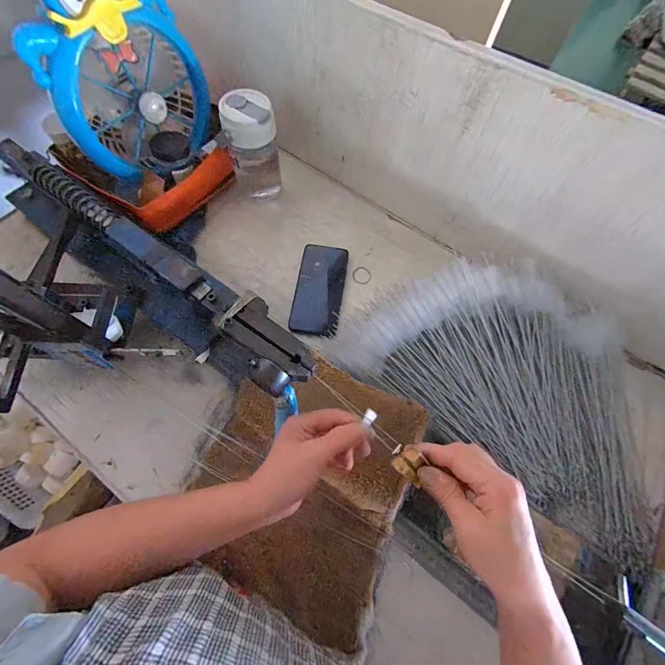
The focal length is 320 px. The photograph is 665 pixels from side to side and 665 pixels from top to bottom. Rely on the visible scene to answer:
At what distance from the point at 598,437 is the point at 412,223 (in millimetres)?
425

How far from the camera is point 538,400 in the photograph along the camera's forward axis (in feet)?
1.443

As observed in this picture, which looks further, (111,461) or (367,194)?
(367,194)

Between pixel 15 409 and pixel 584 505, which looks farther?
pixel 15 409

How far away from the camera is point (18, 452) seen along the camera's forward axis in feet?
2.139

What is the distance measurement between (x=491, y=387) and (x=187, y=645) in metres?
0.399

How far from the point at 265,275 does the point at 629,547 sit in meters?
0.619

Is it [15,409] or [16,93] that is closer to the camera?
[15,409]

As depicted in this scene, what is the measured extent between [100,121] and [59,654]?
1.945 feet

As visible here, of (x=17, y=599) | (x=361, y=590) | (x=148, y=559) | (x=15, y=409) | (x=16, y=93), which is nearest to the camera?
(x=17, y=599)

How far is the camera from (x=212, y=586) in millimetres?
259

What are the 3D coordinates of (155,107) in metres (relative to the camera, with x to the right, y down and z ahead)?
(-0.265, -0.337, 0.484)

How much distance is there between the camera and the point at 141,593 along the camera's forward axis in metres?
0.235

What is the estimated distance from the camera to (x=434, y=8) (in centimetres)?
75.7

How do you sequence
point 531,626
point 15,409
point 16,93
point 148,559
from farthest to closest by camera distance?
point 16,93 → point 15,409 → point 148,559 → point 531,626

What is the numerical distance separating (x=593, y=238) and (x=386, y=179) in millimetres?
311

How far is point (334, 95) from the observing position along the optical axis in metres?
0.503

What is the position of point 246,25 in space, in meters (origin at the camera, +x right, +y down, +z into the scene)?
(-0.131, -0.470, 0.495)

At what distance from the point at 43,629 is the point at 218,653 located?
0.103 metres

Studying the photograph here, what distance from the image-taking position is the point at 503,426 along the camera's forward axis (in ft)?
1.376

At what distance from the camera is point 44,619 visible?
0.620 ft

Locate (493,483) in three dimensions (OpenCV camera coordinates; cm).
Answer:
(12.2, 11.4, 24.5)

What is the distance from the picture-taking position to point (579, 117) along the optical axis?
34.6cm
